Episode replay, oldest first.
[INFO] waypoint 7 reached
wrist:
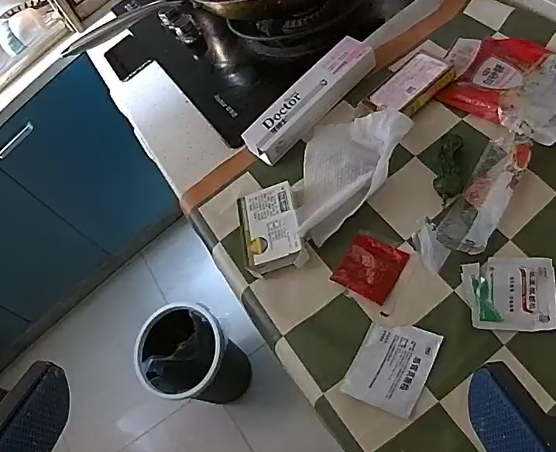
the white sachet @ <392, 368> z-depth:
424 millimeters
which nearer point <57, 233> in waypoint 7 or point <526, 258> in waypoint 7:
Point <526, 258> in waypoint 7
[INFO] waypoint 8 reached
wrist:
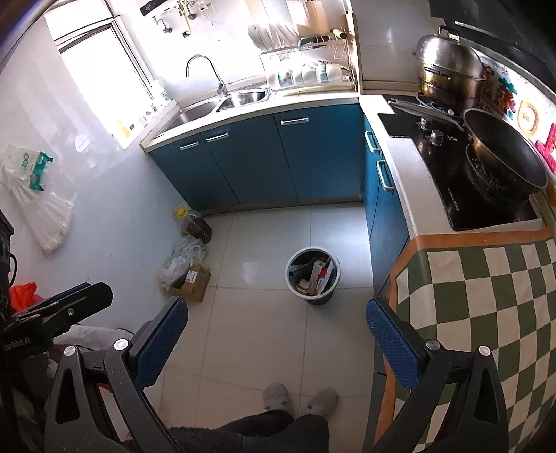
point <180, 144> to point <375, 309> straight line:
1226 millimeters
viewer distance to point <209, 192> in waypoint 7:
618 millimeters
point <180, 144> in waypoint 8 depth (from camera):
1021 millimeters
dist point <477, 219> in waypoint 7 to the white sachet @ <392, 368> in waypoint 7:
177 millimeters
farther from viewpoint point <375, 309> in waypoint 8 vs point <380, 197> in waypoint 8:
Point <380, 197> in waypoint 8
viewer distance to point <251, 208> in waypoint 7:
554 millimeters
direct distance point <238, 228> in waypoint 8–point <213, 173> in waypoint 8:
423 millimeters
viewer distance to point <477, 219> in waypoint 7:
465 millimeters
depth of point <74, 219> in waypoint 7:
1378 millimeters
